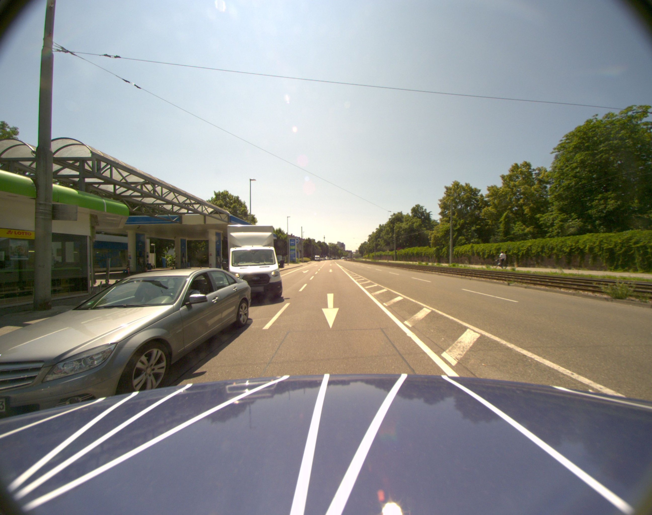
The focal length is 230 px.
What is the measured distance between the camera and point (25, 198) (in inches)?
257

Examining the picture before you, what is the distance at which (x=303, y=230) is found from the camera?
6956 centimetres

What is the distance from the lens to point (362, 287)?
40.3ft

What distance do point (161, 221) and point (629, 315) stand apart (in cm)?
2795

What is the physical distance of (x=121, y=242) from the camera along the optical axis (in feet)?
96.8

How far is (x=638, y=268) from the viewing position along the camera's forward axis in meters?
15.7

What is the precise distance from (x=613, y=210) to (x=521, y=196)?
65.2 ft

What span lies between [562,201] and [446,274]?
14.5 meters

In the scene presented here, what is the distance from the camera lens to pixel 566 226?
70.6 ft

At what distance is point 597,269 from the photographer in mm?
18213

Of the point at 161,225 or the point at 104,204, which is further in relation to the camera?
the point at 161,225

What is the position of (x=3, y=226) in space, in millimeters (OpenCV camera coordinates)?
(-9718, -1011, 6868)

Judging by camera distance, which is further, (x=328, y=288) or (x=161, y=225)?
(x=161, y=225)

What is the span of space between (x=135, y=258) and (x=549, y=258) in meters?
42.9

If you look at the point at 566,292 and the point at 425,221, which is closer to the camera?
the point at 566,292

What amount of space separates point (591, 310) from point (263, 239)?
468 inches

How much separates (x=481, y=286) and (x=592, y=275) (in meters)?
11.1

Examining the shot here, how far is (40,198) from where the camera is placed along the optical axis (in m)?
6.75

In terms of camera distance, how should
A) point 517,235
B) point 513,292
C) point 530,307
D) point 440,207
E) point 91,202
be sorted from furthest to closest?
point 440,207 → point 517,235 → point 513,292 → point 91,202 → point 530,307

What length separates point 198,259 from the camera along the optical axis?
54028 mm

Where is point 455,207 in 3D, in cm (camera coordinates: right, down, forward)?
(2378, -973, 4260)

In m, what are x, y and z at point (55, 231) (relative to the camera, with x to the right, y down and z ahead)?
(-9.66, -1.02, 8.15)

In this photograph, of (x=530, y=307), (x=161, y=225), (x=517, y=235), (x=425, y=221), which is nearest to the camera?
(x=530, y=307)
